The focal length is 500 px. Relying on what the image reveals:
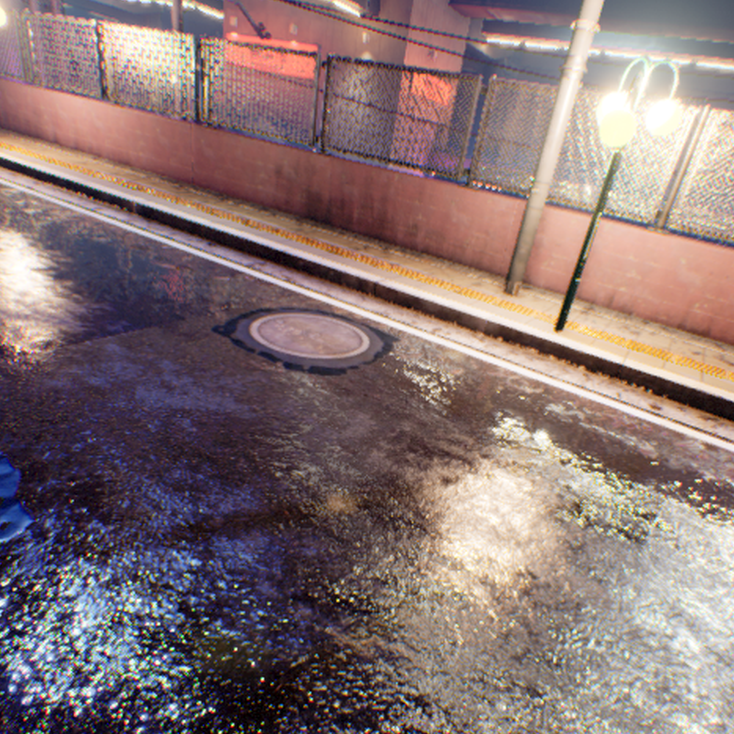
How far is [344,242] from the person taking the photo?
7605 millimetres

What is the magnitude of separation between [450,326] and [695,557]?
3.38 m

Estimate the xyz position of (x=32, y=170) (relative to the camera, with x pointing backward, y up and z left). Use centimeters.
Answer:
(-896, 311, 535)

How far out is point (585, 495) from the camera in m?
2.86

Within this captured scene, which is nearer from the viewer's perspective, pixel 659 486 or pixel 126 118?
pixel 659 486

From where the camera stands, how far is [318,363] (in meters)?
4.05

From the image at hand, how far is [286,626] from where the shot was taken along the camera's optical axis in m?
1.82

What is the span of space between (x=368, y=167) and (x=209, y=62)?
140 inches

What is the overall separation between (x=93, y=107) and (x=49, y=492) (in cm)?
1076

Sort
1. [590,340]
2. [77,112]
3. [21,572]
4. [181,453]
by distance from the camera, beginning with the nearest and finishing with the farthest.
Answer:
[21,572]
[181,453]
[590,340]
[77,112]

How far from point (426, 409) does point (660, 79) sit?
161ft

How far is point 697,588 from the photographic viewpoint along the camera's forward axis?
2255mm

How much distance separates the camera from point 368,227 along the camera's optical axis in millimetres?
7978

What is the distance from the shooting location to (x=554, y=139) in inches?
220

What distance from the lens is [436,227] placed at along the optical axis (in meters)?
7.35

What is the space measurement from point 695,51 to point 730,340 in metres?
29.3

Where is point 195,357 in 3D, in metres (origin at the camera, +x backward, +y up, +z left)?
(-3.83, 0.05, 1.24)

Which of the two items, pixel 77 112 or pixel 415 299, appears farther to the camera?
pixel 77 112

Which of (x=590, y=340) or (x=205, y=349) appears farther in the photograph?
(x=590, y=340)

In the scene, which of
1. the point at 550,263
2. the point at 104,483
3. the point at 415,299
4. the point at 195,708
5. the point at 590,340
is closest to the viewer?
the point at 195,708

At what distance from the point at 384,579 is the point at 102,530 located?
1.21 m

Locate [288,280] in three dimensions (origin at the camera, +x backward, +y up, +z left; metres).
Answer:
(-6.06, 0.97, 0.88)

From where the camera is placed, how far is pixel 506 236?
6.81 meters
